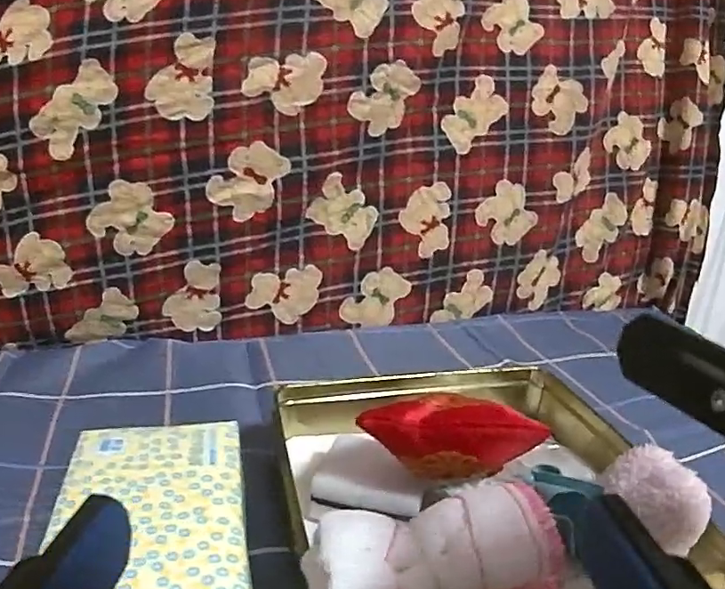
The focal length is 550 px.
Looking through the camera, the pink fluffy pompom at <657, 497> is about 22.1 centimeters away.
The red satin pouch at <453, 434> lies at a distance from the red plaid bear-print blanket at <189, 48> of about 37.1 centimeters.
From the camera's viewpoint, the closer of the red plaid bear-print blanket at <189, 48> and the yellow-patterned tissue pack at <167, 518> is the yellow-patterned tissue pack.
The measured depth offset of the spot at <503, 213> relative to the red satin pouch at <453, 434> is 35.3 centimeters.
